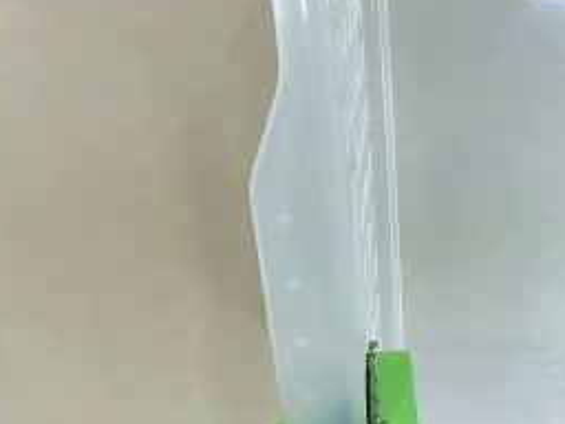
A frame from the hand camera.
1. please estimate depth for the point at (36, 144)
Give it in cm. Roughly is fine.
20 centimetres
2. camera to the point at (221, 164) distance pls
Give it in cm. Roughly is fine.
20 centimetres
3. I need the actual distance from the point at (166, 303) to the point at (199, 76), not the on-screen one. Give it in cm. Roughly is fine.
7 centimetres
4. Find the depth of the point at (166, 303). Give it in cm. Roughly is fine.
22 centimetres
5. Which is the more faraway one, the point at (199, 76) or the point at (283, 263)?
The point at (199, 76)
